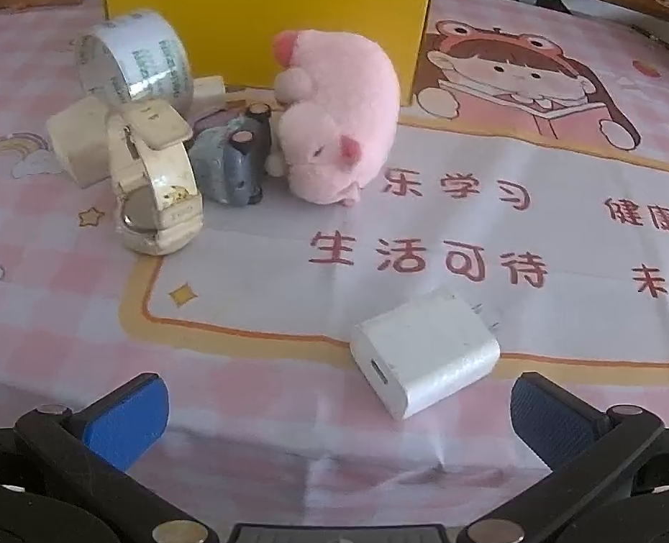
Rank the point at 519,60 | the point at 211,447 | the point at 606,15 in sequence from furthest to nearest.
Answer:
the point at 606,15
the point at 519,60
the point at 211,447

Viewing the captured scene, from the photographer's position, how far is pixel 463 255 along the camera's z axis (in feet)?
0.96

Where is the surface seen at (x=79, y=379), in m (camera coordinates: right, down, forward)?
(-0.116, 0.050, 0.223)

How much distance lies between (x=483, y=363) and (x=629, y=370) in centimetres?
9.5

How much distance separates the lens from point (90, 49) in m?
0.31

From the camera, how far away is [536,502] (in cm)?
6.3

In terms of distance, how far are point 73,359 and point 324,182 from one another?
15.5 centimetres

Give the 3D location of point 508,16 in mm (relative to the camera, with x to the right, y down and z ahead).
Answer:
(204, -297, 554)

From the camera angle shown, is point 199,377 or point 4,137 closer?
point 199,377

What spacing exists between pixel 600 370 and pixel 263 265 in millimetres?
183

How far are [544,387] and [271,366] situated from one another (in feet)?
0.47

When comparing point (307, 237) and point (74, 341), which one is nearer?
point (74, 341)

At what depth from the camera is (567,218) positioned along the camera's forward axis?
321 mm

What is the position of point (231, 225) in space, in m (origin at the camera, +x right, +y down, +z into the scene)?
(-0.057, -0.025, 0.293)

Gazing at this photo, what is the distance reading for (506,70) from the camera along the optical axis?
1.476ft

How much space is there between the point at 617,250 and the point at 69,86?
1.394 feet

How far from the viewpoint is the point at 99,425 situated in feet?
0.31

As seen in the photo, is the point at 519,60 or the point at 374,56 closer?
the point at 374,56

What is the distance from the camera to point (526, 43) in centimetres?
50.1

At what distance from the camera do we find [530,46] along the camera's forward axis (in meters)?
0.50

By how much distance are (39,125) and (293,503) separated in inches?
12.37

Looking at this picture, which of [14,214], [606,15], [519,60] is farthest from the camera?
[606,15]

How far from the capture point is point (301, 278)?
27.2 cm
